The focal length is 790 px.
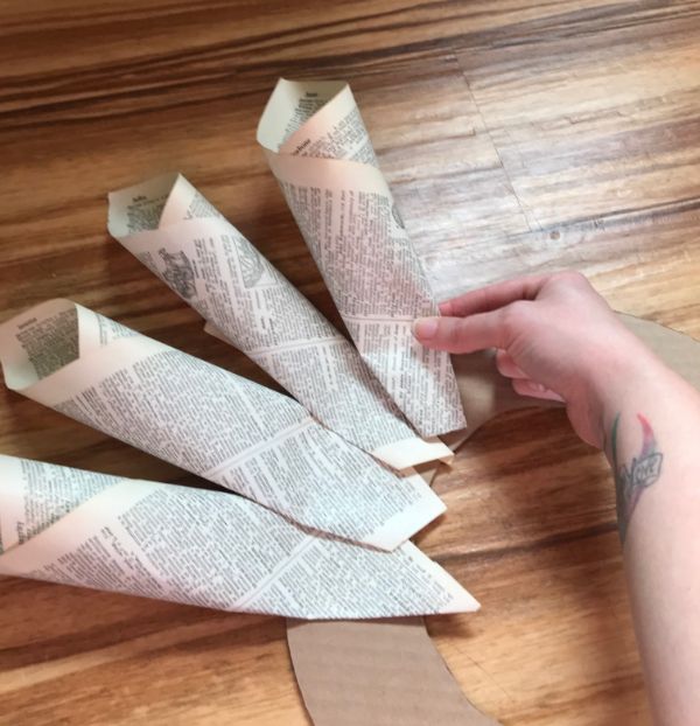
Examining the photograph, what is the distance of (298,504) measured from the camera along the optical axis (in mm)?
648

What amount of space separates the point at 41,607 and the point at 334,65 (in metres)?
0.57

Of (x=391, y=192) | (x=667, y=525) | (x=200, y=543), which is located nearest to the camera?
(x=667, y=525)

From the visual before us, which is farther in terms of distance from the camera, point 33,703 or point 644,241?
point 644,241

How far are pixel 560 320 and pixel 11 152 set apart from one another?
53 centimetres

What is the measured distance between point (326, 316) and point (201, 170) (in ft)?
0.62

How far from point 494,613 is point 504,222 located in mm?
360

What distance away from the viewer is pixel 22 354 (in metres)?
0.67

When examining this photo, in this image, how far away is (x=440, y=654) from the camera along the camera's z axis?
641 millimetres

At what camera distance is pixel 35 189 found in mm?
737

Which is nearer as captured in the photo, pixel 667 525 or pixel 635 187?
pixel 667 525

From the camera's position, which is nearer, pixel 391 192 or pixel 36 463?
pixel 36 463

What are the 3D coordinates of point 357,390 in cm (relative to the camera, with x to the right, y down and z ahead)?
(1, 2, 68)

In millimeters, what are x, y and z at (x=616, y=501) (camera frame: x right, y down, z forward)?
(209, 108, 617)

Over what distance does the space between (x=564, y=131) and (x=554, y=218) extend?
0.10 meters

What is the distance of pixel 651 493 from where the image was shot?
1.79ft

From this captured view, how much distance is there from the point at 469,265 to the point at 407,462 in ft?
0.67

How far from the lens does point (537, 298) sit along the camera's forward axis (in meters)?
0.65

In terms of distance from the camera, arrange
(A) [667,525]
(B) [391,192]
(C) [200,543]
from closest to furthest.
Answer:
(A) [667,525] < (C) [200,543] < (B) [391,192]

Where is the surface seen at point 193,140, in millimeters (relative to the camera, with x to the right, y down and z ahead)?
(-152, -215, 760)

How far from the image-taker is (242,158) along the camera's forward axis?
76 cm

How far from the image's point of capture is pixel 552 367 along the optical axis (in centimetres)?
60

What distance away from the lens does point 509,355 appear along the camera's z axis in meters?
0.66
